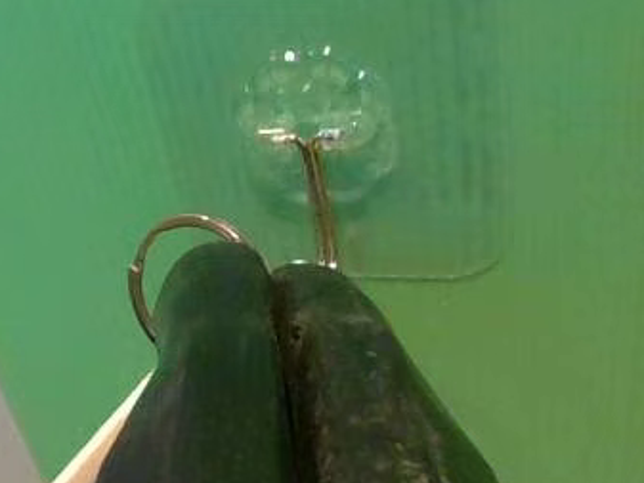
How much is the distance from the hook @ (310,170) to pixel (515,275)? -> Roughly 38 millimeters in a straight line.
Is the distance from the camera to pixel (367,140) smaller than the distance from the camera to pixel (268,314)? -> no
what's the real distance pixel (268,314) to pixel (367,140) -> Best guess: 54 millimeters.
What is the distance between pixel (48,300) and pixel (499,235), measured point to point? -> Around 109 millimeters.
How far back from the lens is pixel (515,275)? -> That's 132 millimeters.
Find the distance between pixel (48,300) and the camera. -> Its depth is about 180 millimeters.
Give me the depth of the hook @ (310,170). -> That's 130 millimeters.
